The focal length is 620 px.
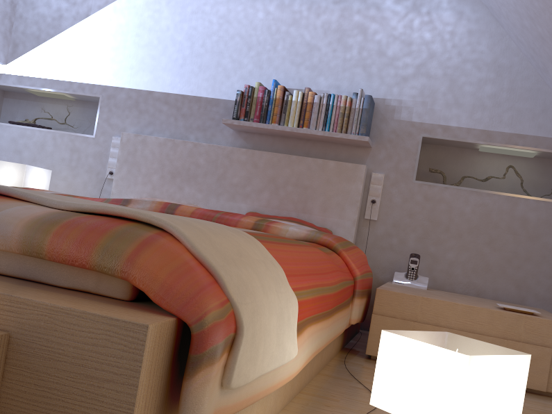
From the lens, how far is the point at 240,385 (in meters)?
1.05

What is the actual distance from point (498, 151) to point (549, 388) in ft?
5.33

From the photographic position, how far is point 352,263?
106 inches

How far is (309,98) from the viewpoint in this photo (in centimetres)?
373

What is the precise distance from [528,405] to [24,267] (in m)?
2.06

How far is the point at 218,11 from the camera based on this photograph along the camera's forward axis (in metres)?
4.14

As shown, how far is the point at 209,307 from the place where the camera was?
93 cm

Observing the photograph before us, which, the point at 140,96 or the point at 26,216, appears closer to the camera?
the point at 26,216

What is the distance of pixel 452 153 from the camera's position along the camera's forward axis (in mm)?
3981

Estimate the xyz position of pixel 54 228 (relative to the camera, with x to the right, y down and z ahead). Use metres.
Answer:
(-0.36, 0.03, 1.00)

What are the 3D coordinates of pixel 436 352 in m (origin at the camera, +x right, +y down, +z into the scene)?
(0.33, 0.30, 1.25)

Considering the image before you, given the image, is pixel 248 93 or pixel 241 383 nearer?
pixel 241 383

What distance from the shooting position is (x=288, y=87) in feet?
13.0

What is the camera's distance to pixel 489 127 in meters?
3.65

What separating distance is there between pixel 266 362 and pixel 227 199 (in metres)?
2.75

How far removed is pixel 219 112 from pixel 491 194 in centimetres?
180

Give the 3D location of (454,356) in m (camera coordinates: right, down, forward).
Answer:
(0.36, 0.30, 1.22)

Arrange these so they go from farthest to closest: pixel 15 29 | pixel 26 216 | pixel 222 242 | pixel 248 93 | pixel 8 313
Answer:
pixel 15 29
pixel 248 93
pixel 222 242
pixel 26 216
pixel 8 313

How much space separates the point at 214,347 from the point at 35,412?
26 cm

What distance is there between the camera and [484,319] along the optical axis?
269 centimetres

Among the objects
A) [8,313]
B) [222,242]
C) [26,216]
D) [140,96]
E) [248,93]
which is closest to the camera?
[8,313]

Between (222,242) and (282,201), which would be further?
(282,201)

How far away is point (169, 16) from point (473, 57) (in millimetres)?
2017
